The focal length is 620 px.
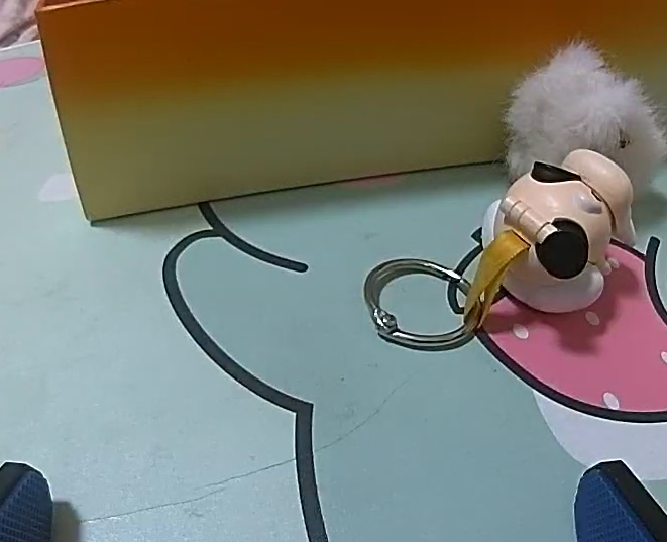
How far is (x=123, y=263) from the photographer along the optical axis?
0.17 m

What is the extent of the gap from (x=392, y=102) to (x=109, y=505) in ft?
0.43

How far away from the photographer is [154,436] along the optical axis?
0.409 ft

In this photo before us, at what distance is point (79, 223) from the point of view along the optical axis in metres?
0.18

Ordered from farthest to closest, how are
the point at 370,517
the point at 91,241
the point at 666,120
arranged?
the point at 666,120
the point at 91,241
the point at 370,517

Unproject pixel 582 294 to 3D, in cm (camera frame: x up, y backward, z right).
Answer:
(-0.5, -14.4, 6.1)

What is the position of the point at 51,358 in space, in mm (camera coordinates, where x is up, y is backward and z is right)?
(-21, -140, -68)

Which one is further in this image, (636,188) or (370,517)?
(636,188)

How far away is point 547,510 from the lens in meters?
0.11

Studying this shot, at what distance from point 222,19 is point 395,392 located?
3.90 inches

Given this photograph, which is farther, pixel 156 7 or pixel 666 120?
pixel 666 120

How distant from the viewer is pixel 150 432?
125 mm

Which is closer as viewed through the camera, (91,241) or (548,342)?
(548,342)

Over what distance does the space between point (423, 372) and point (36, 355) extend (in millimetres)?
93

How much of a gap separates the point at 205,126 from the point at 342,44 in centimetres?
4.3

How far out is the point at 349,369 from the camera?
0.14m

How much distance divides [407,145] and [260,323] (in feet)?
0.25

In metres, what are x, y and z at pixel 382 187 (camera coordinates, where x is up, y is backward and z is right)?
(0.026, -0.193, 0.015)

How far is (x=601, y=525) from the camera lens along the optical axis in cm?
9.6

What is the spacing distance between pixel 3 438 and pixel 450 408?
0.10 metres

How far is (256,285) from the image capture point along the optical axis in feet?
0.52

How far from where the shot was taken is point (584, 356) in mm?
142

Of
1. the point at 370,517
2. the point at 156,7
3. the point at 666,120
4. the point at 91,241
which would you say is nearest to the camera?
the point at 370,517
